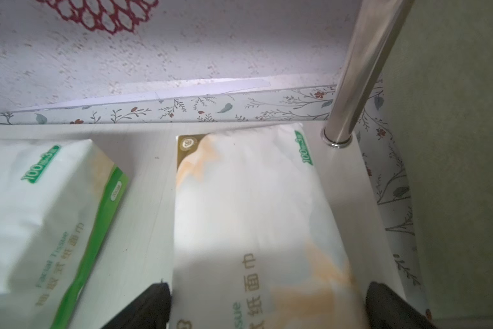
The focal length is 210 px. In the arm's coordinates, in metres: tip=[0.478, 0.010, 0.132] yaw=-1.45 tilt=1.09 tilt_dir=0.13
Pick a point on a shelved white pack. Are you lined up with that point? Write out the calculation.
Shelved white pack: pixel (246, 203)
Where the gripper would land, going straight down: (268, 297)
Offset right in the picture: about -0.011 m
Offset up in the picture: about 0.039 m
Picture right, in the arm's axes = (cos(yaw), sin(yaw)) = (cos(-1.45), sin(-1.45)) = (0.121, -0.993)
Picture up, in the arm's axes = (-sin(yaw), cos(yaw)) = (0.993, 0.121)
Move = offset right * picture right + offset up * picture up = -0.011 * (0.121, -0.993) + 0.039 * (0.993, 0.121) = (0.037, 0.016) m
New position = tip + move = (0.478, 0.010) + (0.037, 0.016) = (0.515, 0.026) m
Length of the move = sqrt(0.037^2 + 0.016^2) = 0.040 m
Lined up (within 0.02 m)? 0.040 >= 0.02, so no
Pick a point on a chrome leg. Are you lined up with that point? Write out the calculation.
Chrome leg: pixel (361, 71)
Where the gripper would land, going straight down: (268, 297)
Offset right in the picture: about 0.065 m
Offset up in the picture: about 0.132 m
Picture right, in the arm's axes = (cos(yaw), sin(yaw)) = (cos(-1.45), sin(-1.45)) = (0.121, -0.993)
Picture up, in the arm's axes = (-sin(yaw), cos(yaw)) = (0.993, 0.121)
Move = offset right * picture right + offset up * picture up = 0.065 * (0.121, -0.993) + 0.132 * (0.993, 0.121) = (0.139, -0.049) m
New position = tip + move = (0.478, 0.010) + (0.139, -0.049) = (0.617, -0.039) m
Length of the move = sqrt(0.139^2 + (-0.049)^2) = 0.147 m
Lined up (within 0.02 m)? 0.147 >= 0.02, so no
